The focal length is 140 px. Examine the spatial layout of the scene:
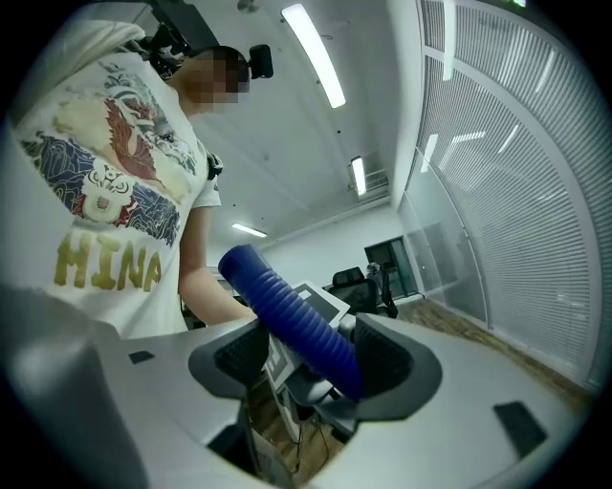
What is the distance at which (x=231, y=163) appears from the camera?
2.558m

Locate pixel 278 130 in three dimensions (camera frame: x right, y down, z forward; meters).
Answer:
(-0.559, -2.151, 2.255)

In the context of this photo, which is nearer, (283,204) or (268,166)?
(268,166)

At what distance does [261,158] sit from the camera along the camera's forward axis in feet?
8.906

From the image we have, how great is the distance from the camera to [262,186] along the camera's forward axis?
11.228ft

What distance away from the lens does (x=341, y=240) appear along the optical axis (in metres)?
4.650

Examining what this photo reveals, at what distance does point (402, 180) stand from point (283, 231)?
4.083 metres

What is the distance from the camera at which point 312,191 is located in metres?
4.123

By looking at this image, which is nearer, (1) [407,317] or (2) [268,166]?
(1) [407,317]

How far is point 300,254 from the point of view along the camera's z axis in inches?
200.12

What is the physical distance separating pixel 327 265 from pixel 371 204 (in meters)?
2.396

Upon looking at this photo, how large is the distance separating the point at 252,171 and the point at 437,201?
3.500m

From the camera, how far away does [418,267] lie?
3368 mm

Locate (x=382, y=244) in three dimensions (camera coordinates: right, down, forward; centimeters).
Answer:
(233.7, -0.6, 431.4)

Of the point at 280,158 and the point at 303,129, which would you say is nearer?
the point at 303,129

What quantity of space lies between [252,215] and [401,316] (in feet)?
16.056

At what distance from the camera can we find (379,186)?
148.32 inches
